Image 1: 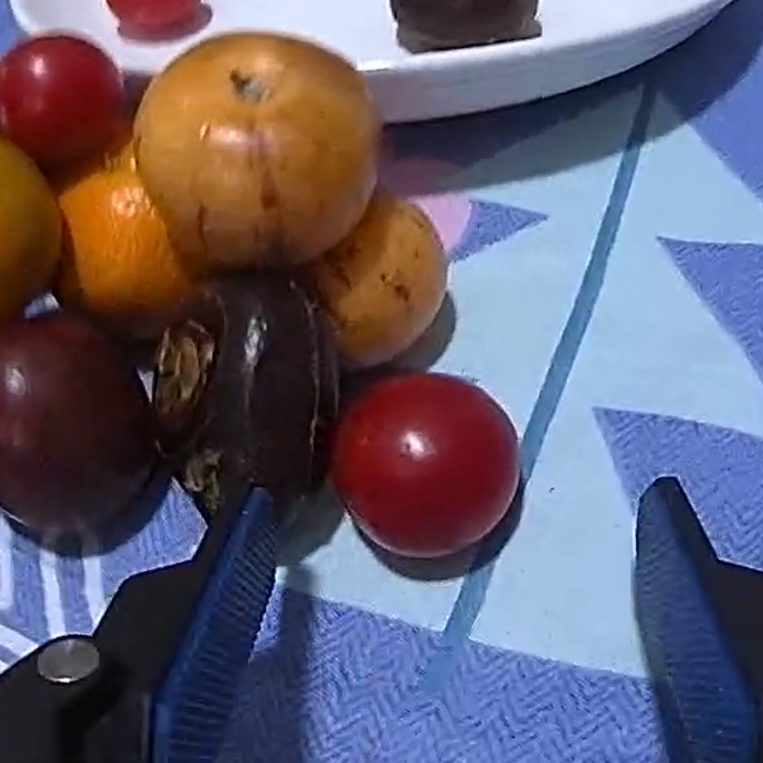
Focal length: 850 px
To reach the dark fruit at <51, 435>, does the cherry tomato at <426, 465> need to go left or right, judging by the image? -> Left
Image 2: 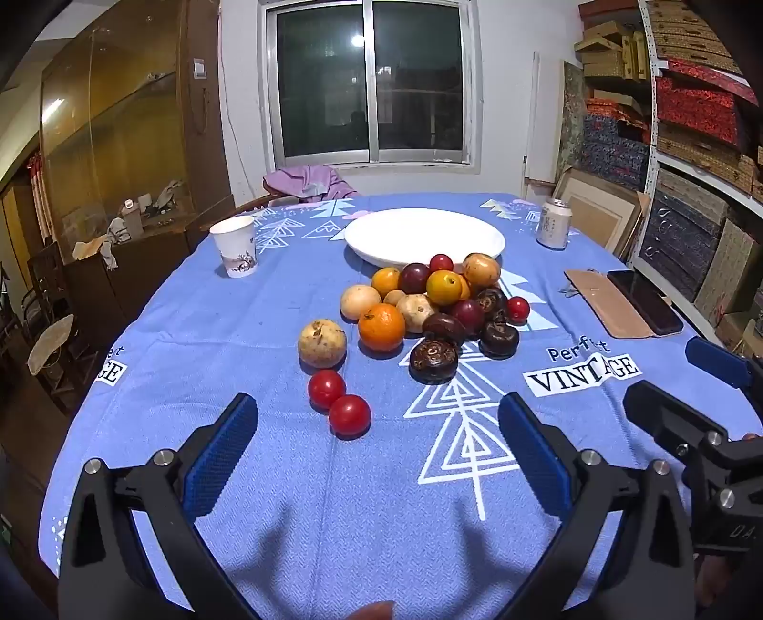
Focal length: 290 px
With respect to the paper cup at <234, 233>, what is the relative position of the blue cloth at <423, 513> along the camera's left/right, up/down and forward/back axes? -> Right 23.9 centimetres, down 24.6 centimetres, back 22.9 centimetres
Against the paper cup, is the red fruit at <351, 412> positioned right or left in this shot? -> Right
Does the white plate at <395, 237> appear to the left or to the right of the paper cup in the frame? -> Right
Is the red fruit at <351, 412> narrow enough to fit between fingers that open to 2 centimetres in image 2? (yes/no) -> No
